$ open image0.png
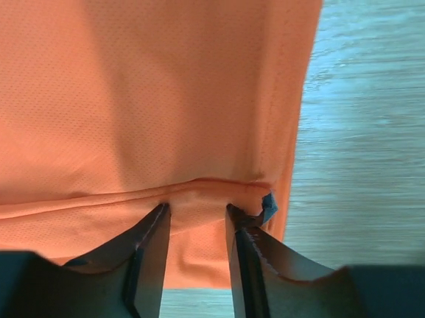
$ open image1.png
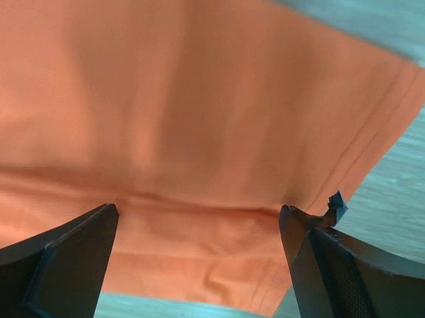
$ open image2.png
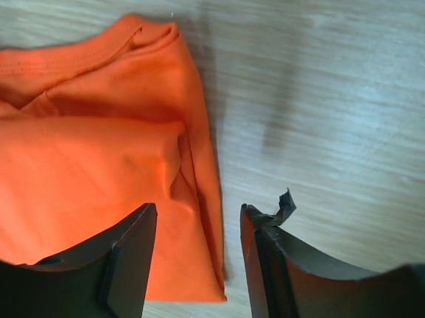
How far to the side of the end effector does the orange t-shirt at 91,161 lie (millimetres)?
58 to the left
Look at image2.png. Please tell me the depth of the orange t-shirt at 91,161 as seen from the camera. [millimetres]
159
